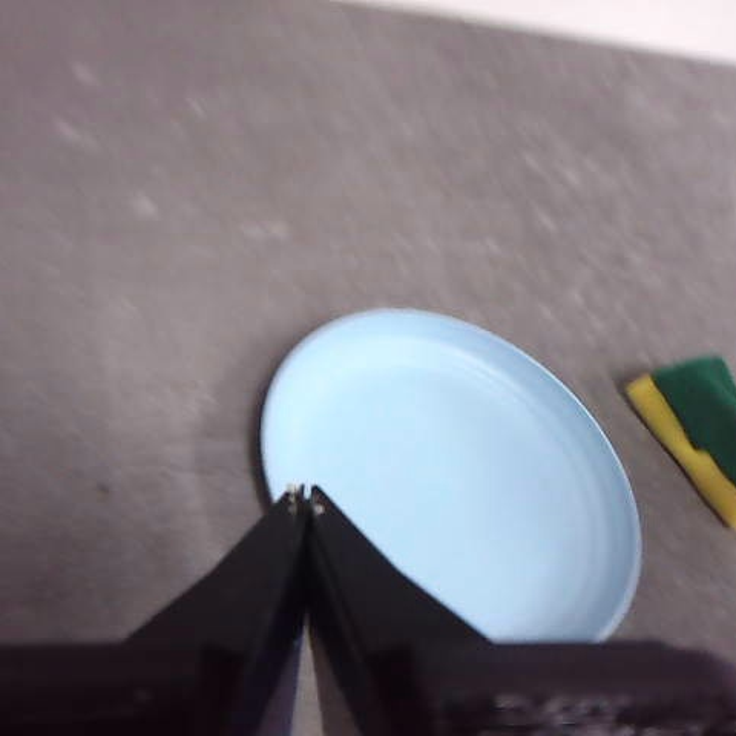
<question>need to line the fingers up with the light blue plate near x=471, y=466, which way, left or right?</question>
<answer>right</answer>
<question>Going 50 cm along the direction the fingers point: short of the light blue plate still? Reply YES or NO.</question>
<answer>NO</answer>
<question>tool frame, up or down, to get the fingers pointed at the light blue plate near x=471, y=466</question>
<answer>down</answer>
